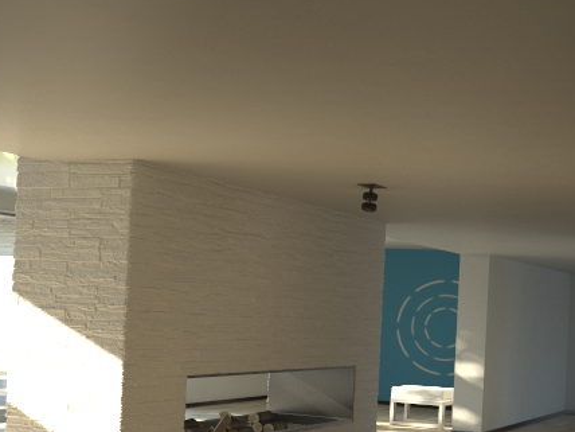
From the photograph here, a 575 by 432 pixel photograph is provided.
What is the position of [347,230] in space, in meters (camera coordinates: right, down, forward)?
(0.42, 0.11, 8.44)

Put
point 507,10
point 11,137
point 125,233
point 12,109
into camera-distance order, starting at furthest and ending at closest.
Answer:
point 125,233 → point 11,137 → point 12,109 → point 507,10

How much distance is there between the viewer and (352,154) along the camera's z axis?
209 inches

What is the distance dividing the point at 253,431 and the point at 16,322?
2194 millimetres

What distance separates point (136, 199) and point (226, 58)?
2495mm

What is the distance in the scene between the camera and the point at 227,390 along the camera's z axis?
613 inches

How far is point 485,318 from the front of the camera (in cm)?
1285

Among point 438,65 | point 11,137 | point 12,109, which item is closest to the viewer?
point 438,65

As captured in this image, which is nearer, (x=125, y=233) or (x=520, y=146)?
(x=520, y=146)

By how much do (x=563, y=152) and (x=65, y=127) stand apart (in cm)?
204

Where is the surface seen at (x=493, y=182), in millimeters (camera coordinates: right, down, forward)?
(1042, -165, 6184)

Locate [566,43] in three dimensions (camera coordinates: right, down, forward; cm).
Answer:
(70, -43, 310)

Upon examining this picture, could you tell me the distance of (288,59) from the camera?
339 cm

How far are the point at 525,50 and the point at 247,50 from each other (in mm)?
731

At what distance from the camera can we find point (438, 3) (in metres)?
2.74

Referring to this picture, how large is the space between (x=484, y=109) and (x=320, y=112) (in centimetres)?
57

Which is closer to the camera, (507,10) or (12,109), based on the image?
(507,10)

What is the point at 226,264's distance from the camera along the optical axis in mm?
6701

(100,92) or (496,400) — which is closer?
(100,92)

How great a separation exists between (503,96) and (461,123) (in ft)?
1.80

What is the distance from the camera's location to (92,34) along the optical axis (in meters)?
3.15

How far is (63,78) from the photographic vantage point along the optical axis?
3.78 meters

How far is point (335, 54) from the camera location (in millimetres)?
3305
